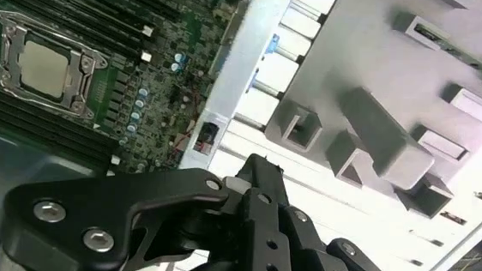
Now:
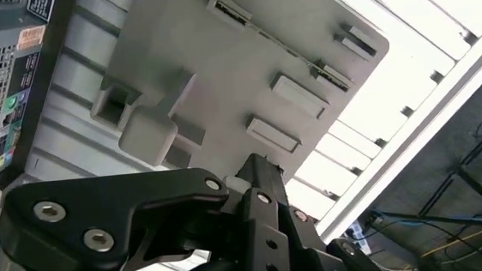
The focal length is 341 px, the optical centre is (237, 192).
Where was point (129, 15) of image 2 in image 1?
[314, 43]
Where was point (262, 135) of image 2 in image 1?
[432, 145]
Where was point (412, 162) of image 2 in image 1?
hidden
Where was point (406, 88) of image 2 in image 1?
out of view
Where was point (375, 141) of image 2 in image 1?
out of view
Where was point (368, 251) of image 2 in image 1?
hidden
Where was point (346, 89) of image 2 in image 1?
out of view
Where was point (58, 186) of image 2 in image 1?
on the gripper
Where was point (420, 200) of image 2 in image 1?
out of view
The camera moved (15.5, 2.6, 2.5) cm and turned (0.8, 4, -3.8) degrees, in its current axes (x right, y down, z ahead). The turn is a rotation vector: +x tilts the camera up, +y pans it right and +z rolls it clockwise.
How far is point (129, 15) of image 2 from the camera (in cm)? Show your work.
Same point in image 1: (314, 43)
Lens distortion: small
Corrected for the turn = (314, 43) rotated by (-0.8, -4, 3.8) degrees = (298, 55)
Parallax in x = 298 - 129 = 169 px
Pixels from centre = 298 - 237 = 61 px
Depth = (focal length × move right - pixels from centre × move ahead) / parallax = (341 × 15.5 - 61 × 2.5) / 169 = (5285.5 - 152.5) / 169 = 5133 / 169 = 30.4 cm
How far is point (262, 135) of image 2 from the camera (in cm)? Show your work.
Same point in image 1: (432, 145)
Lens distortion: small
Corrected for the turn = (432, 145) rotated by (-0.8, -4, 3.8) degrees = (404, 163)
Parallax in x = 404 - 262 = 142 px
Pixels from centre = 404 - 237 = 167 px
Depth = (focal length × move right - pixels from centre × move ahead) / parallax = (341 × 15.5 - 167 × 2.5) / 142 = (5285.5 - 417.5) / 142 = 4868 / 142 = 34.3 cm
